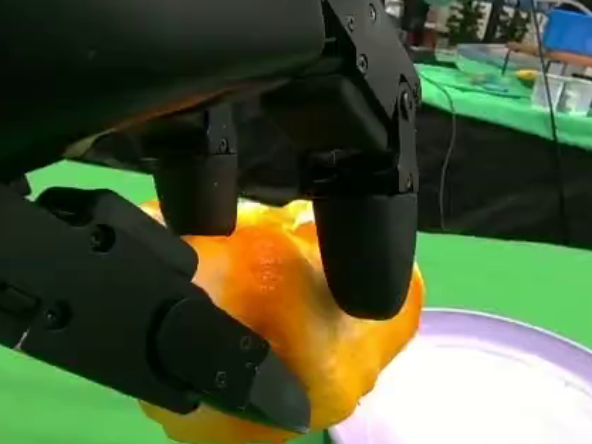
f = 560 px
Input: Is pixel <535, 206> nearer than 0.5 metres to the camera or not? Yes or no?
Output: no
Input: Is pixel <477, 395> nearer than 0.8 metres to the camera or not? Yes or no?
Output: yes
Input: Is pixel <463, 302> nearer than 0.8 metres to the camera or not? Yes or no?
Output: yes
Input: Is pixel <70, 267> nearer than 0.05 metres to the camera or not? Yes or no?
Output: no
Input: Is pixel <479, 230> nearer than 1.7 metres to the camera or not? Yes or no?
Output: yes
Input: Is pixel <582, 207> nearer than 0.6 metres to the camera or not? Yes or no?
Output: no
